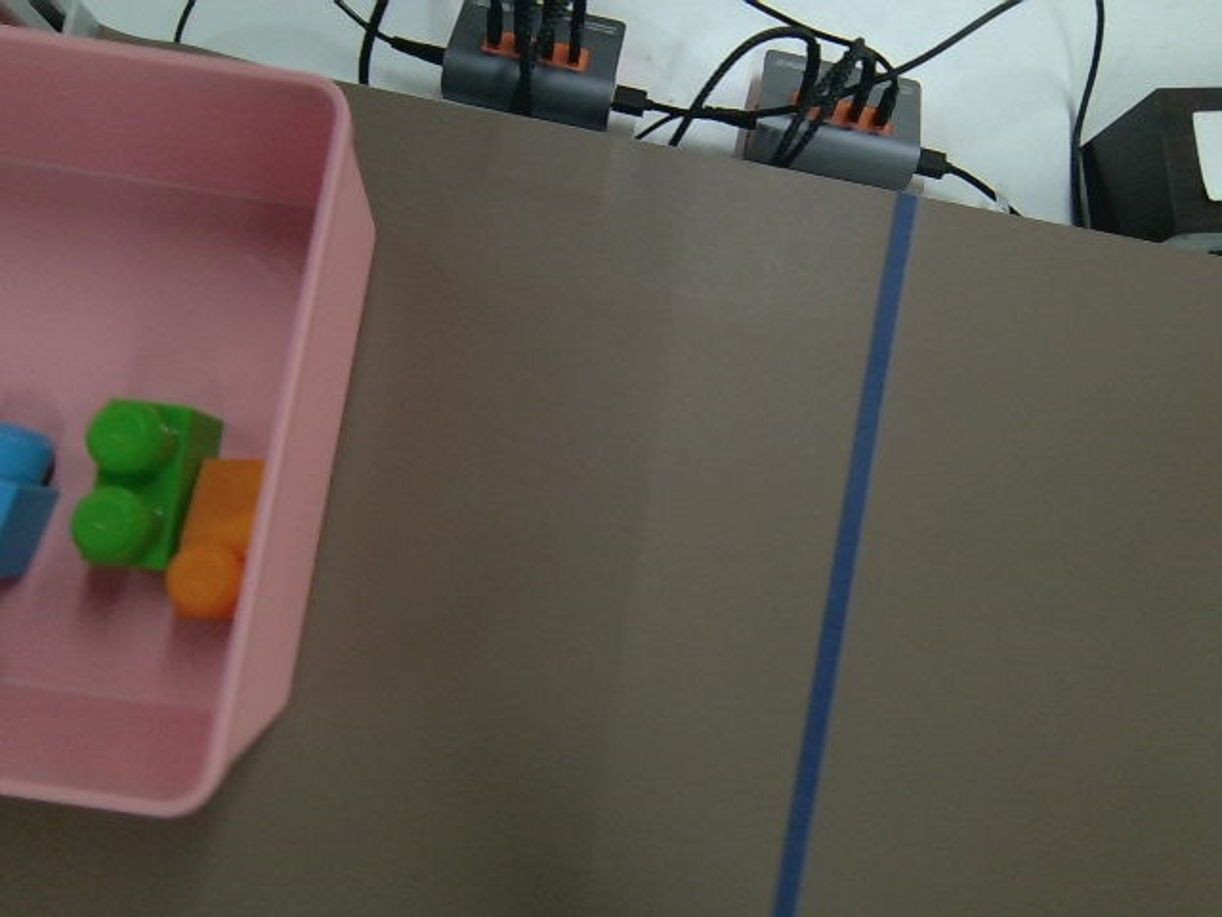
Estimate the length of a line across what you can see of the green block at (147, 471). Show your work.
Actual size ≈ 6.3 cm
Opposite edges: (131, 567), (159, 403)
Size in pixels = √((159 − 131)² + (567 − 403)²) = 166 px
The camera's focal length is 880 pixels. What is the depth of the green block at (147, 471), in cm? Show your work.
Depth = focal length × actual size / size in pixels = 880 × 6.3 / 166 = 33.4 cm
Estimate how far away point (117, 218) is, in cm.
38.2
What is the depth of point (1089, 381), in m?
0.407
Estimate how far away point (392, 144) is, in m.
0.396
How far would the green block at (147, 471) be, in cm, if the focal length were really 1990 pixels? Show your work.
Depth = focal length × actual size / size in pixels = 1990 × 6.3 / 166 = 75.5 cm
